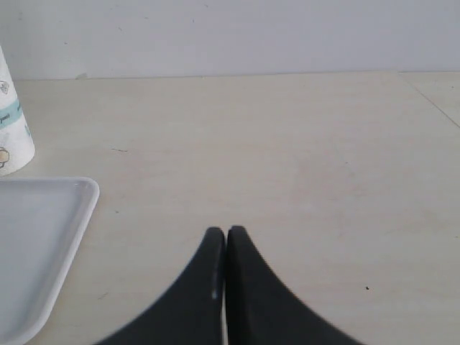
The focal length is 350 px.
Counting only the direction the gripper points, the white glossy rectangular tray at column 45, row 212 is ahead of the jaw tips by 22 cm.
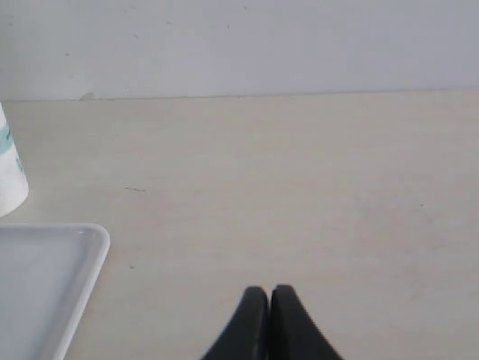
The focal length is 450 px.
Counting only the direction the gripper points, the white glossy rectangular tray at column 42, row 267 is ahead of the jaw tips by 22 cm.
